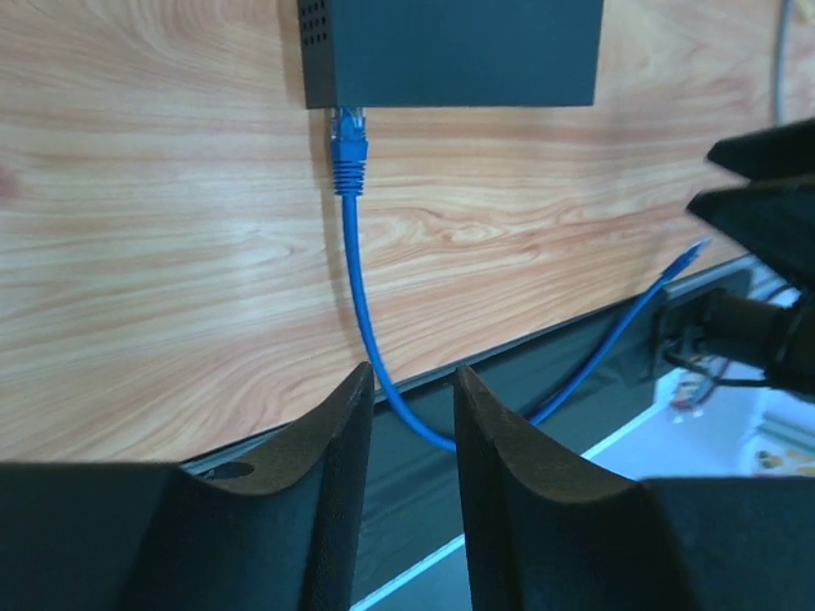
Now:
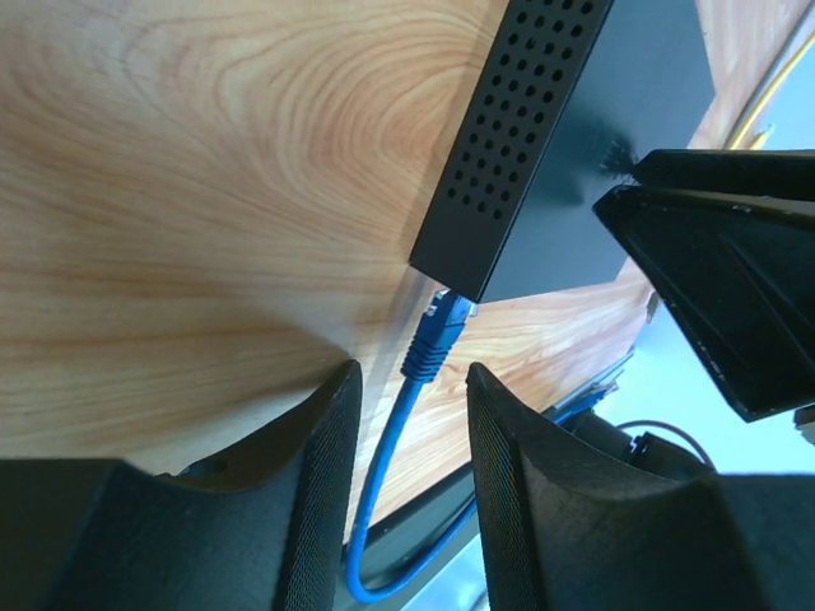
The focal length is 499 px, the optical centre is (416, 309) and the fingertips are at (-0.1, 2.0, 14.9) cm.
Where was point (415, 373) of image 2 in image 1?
[339, 188]
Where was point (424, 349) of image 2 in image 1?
[337, 166]
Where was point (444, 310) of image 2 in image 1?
[338, 130]
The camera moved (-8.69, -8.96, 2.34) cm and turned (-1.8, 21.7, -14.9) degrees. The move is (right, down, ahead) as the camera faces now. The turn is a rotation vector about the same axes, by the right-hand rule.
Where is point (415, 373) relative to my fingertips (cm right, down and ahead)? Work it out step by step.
In image 1: (339, 188)
Lens distortion: small
Corrected for the turn = (339, 188) rotated by (1.8, -21.7, 14.9) degrees = (167, 109)
Parallax in y = 109 - 373 = -264 px
Pixels from centre = 109 - 309 = -200 px
Depth = (focal length * move down - pixels from centre * move ahead) / parallax = (499 * (-8.96) - (-200) * 2.34) / (-264) = (-4471.04 - (-468)) / (-264) = -4003.04 / (-264) = 15.2 cm
Right of the camera = (x - centre x) * depth / focal length = (415 - 416) * 15.2 / 499 = 0.0 cm
Down from the camera = (y - centre y) * depth / focal length = (373 - 309) * 15.2 / 499 = 1.9 cm
From the fingertips = (right, down, depth) - fingertips = (0.0, 1.9, 15.2) - (-0.1, 2.0, 14.9) = (0.1, -0.1, 0.3) cm
Between the fingers? yes
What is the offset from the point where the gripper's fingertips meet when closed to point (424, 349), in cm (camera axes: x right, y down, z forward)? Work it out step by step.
In image 1: (337, 166)
Lens distortion: small
Corrected for the turn = (337, 166) rotated by (1.8, -21.7, 14.9) degrees = (171, 84)
Parallax in y = 84 - 349 = -265 px
Pixels from centre = 84 - 309 = -225 px
Depth = (focal length * move down - pixels from centre * move ahead) / parallax = (499 * (-8.96) - (-225) * 2.34) / (-265) = (-4471.04 - (-526.5)) / (-265) = -3944.54 / (-265) = 14.9 cm
Right of the camera = (x - centre x) * depth / focal length = (424 - 416) * 14.9 / 499 = 0.2 cm
Down from the camera = (y - centre y) * depth / focal length = (349 - 309) * 14.9 / 499 = 1.2 cm
From the fingertips = (right, down, depth) - fingertips = (0.2, 1.2, 14.9) - (-0.1, 2.0, 14.9) = (0.3, -0.8, 0.0) cm
Between the fingers? maybe
